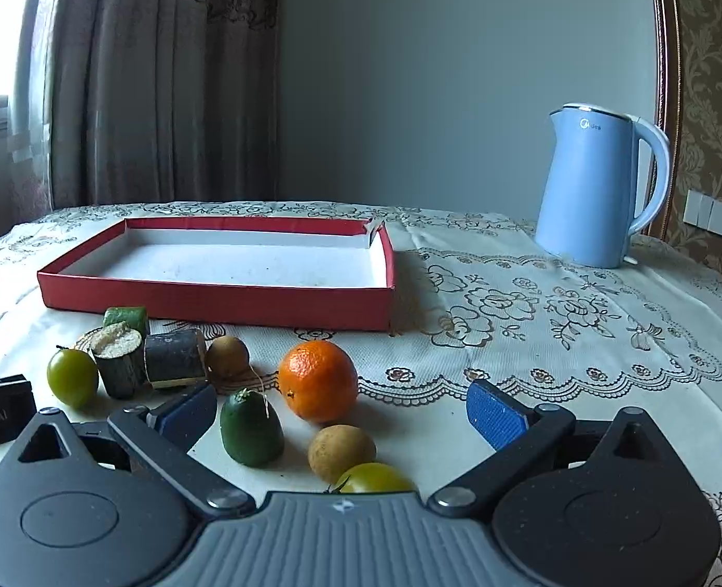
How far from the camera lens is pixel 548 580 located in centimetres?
3.6

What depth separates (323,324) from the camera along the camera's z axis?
28.5 centimetres

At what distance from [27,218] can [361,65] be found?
1.069m

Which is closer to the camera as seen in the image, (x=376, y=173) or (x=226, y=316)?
(x=226, y=316)

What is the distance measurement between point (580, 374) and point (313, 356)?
20.1cm

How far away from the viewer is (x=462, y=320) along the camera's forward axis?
12.42 inches

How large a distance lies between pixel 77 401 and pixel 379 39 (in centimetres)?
128.2

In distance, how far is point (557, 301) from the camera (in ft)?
1.173

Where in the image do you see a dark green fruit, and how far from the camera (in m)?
(251, 427), 0.161 m

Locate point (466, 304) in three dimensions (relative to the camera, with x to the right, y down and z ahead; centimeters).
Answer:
(9.6, 1.0, 34.3)

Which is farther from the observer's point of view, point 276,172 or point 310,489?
point 276,172

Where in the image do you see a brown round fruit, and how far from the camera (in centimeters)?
[342,453], 15.6 centimeters

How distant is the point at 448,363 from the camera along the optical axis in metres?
0.258

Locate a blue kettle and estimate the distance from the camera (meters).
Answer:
(600, 184), 0.455 meters

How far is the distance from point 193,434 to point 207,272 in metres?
0.288

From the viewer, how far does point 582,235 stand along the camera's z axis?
19.10 inches

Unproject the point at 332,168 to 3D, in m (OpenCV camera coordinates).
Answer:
(-0.095, -0.428, 1.279)

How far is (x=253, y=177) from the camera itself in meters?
1.291

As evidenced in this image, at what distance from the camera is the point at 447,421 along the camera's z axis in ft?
0.686

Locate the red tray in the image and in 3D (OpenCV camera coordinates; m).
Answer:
(221, 301), at (-0.101, 0.006, 0.270)

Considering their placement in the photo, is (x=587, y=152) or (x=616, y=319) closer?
(x=616, y=319)
